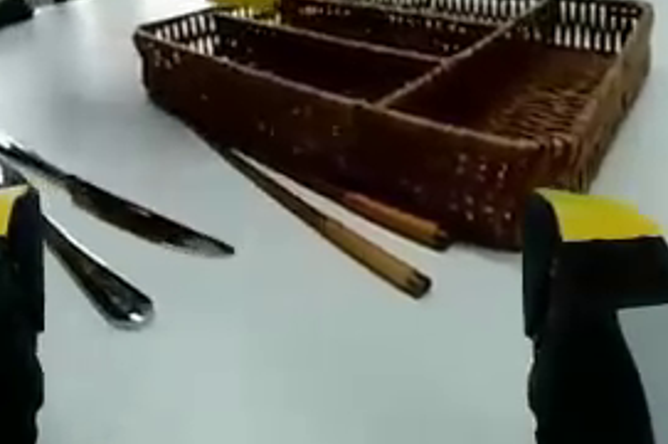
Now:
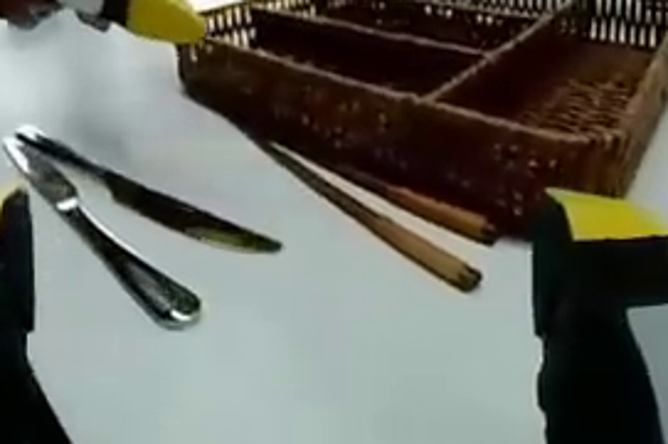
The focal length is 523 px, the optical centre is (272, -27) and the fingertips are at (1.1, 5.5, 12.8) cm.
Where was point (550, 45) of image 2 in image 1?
[512, 52]
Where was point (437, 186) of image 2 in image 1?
[390, 191]
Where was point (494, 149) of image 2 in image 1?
[448, 155]
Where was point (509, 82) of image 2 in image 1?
[466, 89]
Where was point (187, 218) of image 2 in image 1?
[144, 222]
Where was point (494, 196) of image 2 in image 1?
[446, 201]
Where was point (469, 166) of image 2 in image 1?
[419, 172]
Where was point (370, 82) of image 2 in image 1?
[325, 89]
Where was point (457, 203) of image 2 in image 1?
[409, 209]
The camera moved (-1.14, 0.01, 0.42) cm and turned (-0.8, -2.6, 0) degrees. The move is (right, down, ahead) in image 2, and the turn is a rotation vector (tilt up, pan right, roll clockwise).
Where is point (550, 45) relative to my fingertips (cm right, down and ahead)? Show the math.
In image 1: (512, 52)
Lens distortion: too large to triangulate
Depth by eye ≈ 32.5 cm
Right of the camera ≈ 19.4 cm
Down from the camera ≈ 5.1 cm
From the fingertips = (right, down, depth) - fingertips = (19.4, 5.1, 32.5) - (1.1, 5.5, 12.8) = (18.3, -0.4, 19.7) cm
Between the fingers? no
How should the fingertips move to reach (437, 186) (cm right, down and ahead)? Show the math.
In image 1: (390, 191)
Lens distortion: too large to triangulate
Depth by eye ≈ 22.5 cm
Right of the camera ≈ 7.8 cm
Down from the camera ≈ 10.2 cm
From the fingertips = (right, down, depth) - fingertips = (7.8, 10.2, 22.5) - (1.1, 5.5, 12.8) = (6.7, 4.7, 9.7) cm
Between the fingers? no
